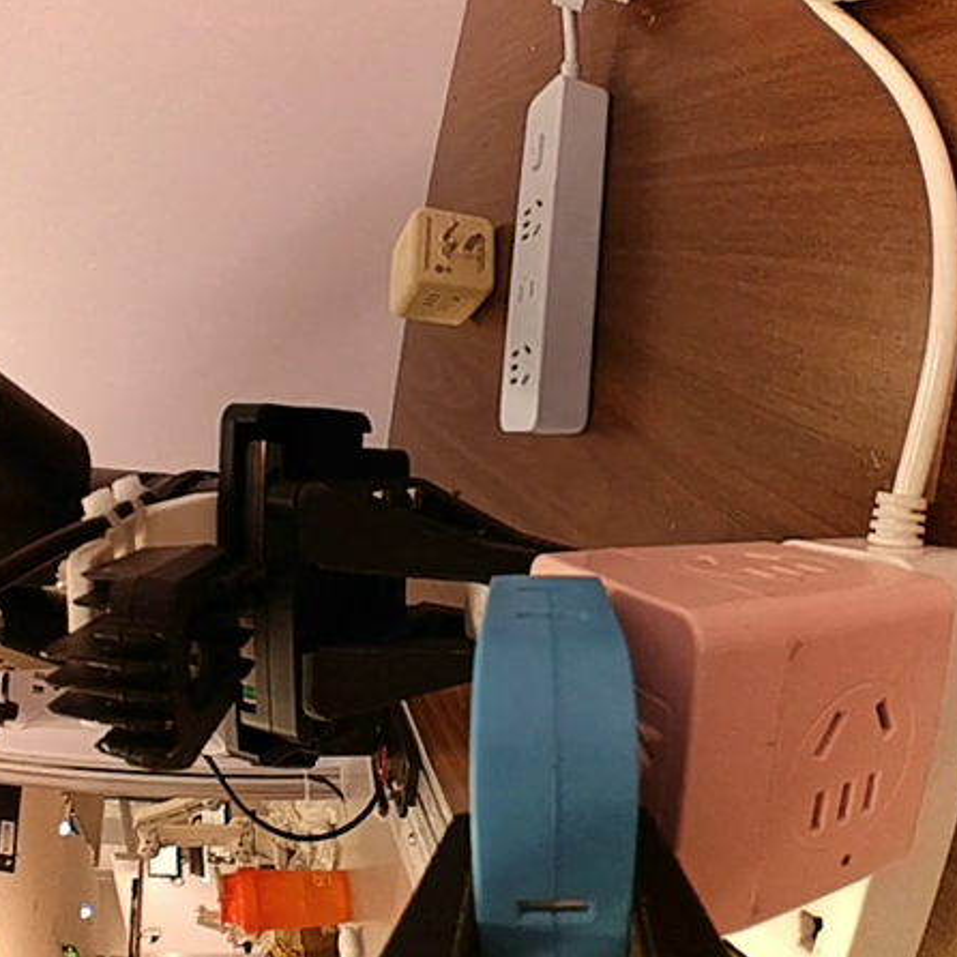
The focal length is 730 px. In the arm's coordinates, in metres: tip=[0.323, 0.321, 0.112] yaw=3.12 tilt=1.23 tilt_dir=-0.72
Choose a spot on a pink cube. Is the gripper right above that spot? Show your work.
Pink cube: pixel (792, 717)
Going straight down, the gripper lands at: (794, 795)
Error right in the picture ≈ 0.008 m
Error up in the picture ≈ 0.015 m
Picture right, in the arm's axes = (cos(yaw), sin(yaw)) = (cos(3.12), sin(3.12)) = (-1.000, 0.022)
Picture up, in the arm's axes = (-sin(yaw), cos(yaw)) = (-0.022, -1.000)
Move = error right · picture right + error up · picture up = 0.008 · (-1.000, 0.022) + 0.015 · (-0.022, -1.000) = (-0.008, -0.015) m
New position = tip + move = (0.323, 0.321) + (-0.008, -0.015) = (0.315, 0.306) m
Distance to move = √((-0.008)² + (-0.015)²) = 0.017 m
Lined up (within 0.02 m)? 0.017 < 0.02, so yes
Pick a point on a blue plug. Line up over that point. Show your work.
Blue plug: pixel (558, 773)
Going straight down, the gripper lands at: (794, 795)
Error right in the picture ≈ 0.024 m, after correcting for the viewing angle (in raw pixels, the point is left of the landing spot)
Error up in the picture ≈ 0.016 m
Picture right, in the arm's axes = (cos(yaw), sin(yaw)) = (cos(3.12), sin(3.12)) = (-1.000, 0.022)
Picture up, in the arm's axes = (-sin(yaw), cos(yaw)) = (-0.022, -1.000)
Move = error right · picture right + error up · picture up = 0.024 · (-1.000, 0.022) + 0.016 · (-0.022, -1.000) = (-0.024, -0.015) m
New position = tip + move = (0.323, 0.321) + (-0.024, -0.015) = (0.299, 0.306) m
Distance to move = √((-0.024)² + (-0.015)²) = 0.028 m
Lined up before moving (within 0.02 m)? 0.028 ≥ 0.02, so no
